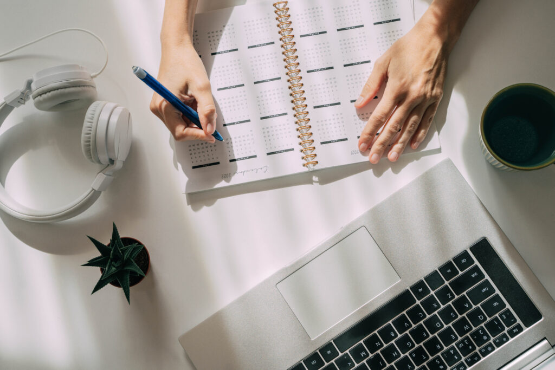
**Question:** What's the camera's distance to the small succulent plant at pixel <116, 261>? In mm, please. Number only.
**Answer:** 475

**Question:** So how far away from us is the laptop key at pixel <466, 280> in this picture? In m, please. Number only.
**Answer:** 0.482

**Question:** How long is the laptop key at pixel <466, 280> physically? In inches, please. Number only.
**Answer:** 1.4

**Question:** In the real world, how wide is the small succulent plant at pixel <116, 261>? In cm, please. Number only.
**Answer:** 8.0

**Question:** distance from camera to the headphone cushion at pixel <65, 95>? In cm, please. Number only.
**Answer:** 49.5

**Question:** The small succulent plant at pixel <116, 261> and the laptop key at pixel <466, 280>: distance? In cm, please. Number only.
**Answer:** 35.5

